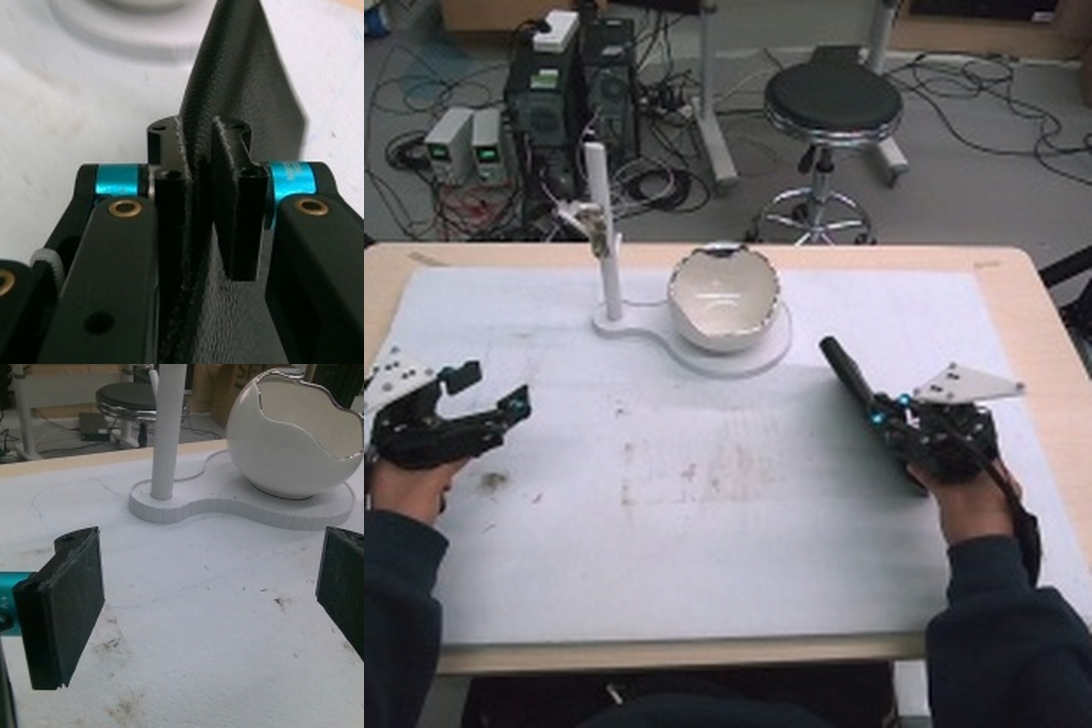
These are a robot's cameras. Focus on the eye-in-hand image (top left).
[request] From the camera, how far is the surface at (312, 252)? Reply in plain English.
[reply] Somewhere near 6.6 cm.
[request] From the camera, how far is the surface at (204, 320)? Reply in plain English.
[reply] Somewhere near 10.1 cm.
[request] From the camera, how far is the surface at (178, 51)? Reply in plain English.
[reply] Somewhere near 25.7 cm.
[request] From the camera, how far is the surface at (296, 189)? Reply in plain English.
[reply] Somewhere near 9.0 cm.
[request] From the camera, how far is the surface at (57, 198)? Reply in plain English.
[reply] Somewhere near 18.9 cm.
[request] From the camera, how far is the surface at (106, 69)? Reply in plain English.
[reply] Somewhere near 24.9 cm.
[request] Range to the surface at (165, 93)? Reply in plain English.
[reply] Maybe 24.3 cm.
